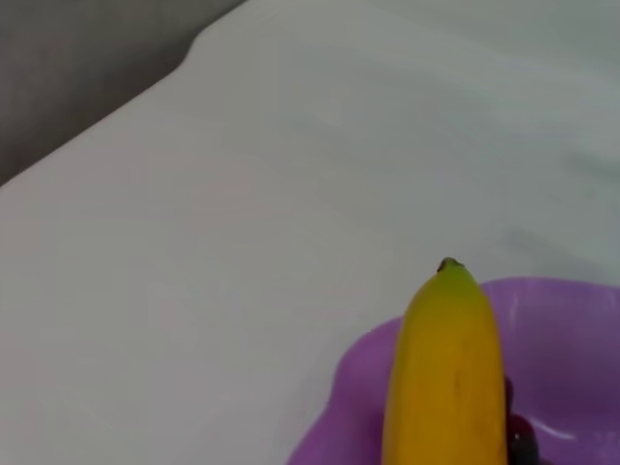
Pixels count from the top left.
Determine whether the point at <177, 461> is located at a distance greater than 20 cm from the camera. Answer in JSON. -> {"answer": true}
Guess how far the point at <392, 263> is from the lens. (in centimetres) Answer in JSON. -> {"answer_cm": 41.2}
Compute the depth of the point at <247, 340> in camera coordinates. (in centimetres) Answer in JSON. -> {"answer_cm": 38.6}
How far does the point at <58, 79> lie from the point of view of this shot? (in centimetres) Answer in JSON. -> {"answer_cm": 49.4}
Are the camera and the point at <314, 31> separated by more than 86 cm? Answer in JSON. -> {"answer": false}
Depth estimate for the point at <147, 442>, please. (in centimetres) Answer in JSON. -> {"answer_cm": 35.3}
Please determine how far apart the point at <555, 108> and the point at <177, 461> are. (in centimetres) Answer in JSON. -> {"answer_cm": 34.3}
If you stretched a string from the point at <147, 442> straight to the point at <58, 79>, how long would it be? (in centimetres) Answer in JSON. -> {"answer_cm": 27.7}
